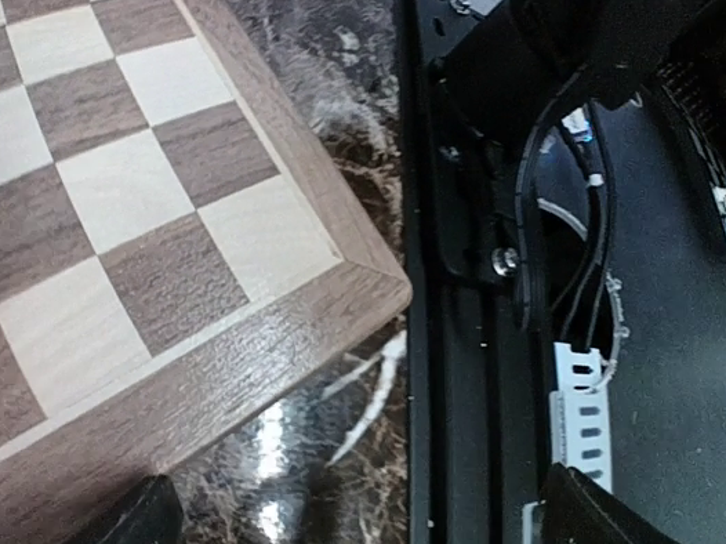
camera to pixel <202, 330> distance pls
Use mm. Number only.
116
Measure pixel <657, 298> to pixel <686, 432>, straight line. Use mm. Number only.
97
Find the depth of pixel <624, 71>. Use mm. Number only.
146
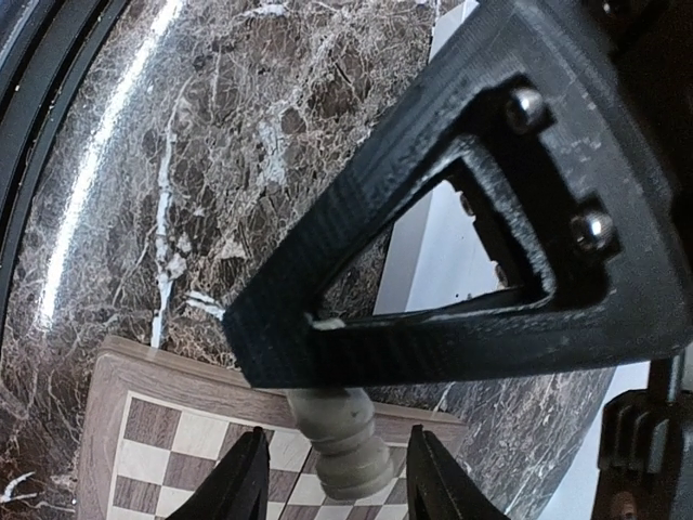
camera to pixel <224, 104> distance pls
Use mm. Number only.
197
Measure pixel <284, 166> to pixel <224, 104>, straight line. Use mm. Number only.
52
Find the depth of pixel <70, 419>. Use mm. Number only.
184
